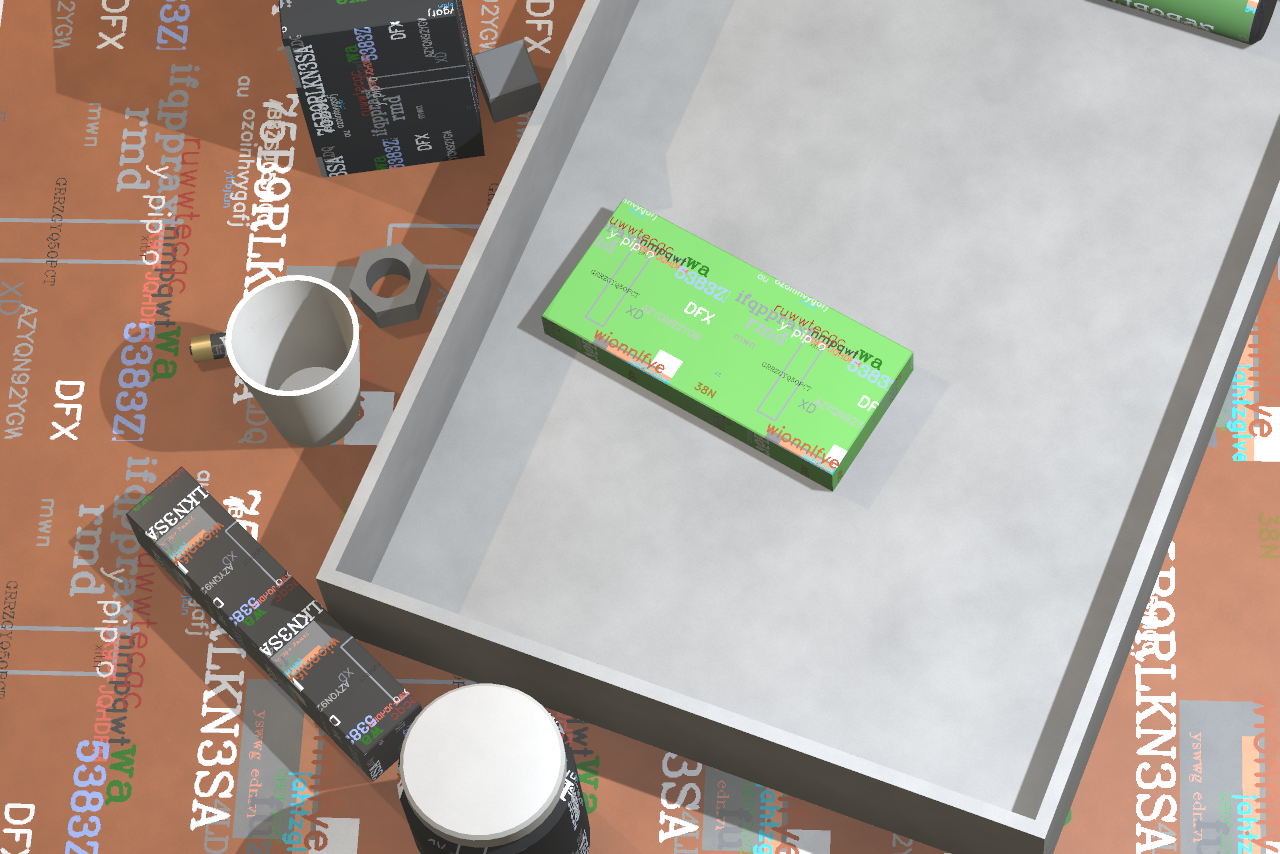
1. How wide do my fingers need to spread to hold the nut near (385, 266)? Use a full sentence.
The physical width of the nut near (385, 266) comes out to 0.04 meters.
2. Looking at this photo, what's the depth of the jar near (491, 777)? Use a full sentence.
The distance from the camera to the jar near (491, 777) is 1.98 meters.
